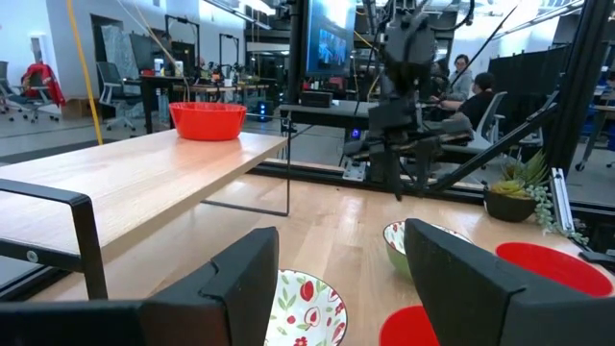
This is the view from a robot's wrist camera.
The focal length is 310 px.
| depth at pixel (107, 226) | 0.204 m |
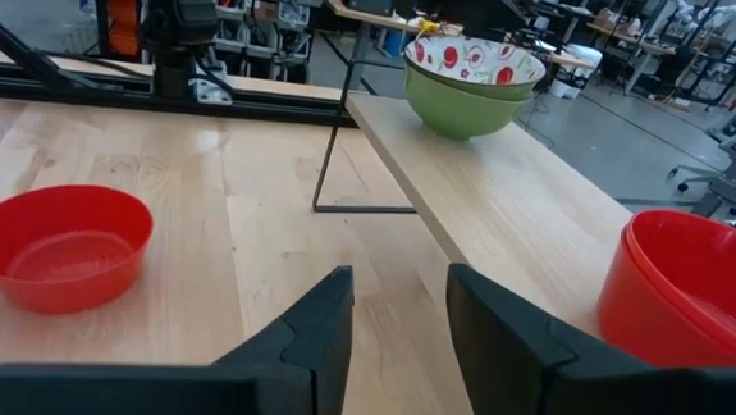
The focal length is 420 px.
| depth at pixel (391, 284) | 0.419 m |
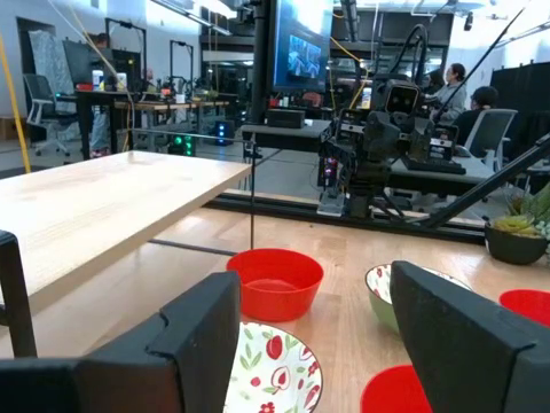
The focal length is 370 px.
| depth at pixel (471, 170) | 1.080 m |
